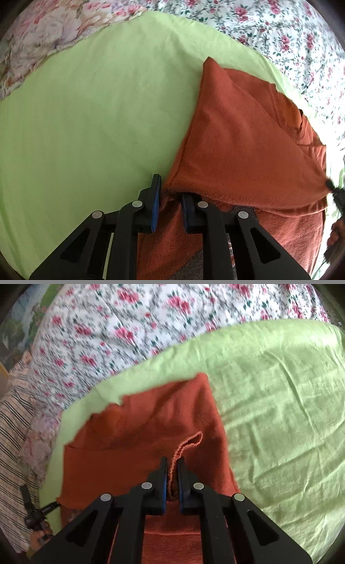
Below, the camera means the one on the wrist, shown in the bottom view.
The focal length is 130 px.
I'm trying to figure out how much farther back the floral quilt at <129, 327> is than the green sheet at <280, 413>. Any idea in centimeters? 11.1 centimetres
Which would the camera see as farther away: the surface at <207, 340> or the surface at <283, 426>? the surface at <207, 340>
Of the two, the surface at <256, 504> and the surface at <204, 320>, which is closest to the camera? the surface at <256, 504>
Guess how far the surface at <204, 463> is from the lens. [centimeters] 13.6 centimetres
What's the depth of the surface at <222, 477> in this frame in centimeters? 11.8 centimetres
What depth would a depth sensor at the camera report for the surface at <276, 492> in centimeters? 9.2 centimetres
